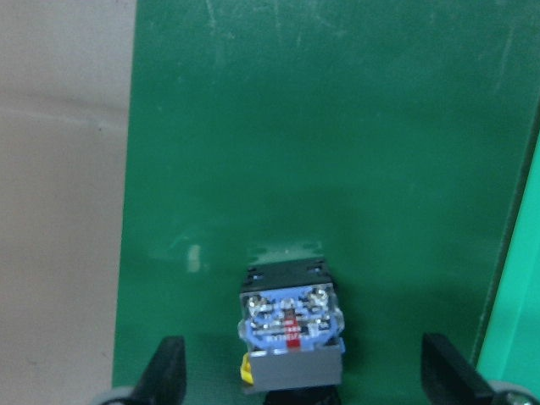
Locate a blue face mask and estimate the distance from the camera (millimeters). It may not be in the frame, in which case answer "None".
None
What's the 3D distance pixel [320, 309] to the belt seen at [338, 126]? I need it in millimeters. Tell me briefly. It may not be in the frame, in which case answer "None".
About 68 millimetres, straight-line.
